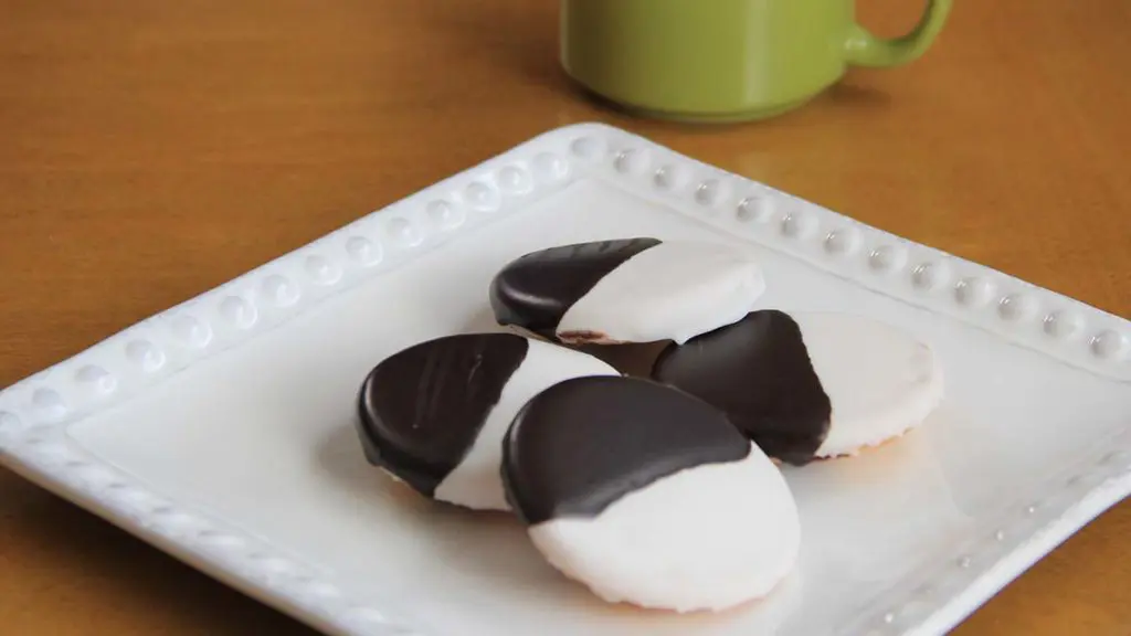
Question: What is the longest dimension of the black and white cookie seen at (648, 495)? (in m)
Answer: 0.073 m

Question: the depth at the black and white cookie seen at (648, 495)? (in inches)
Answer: 21.4 in

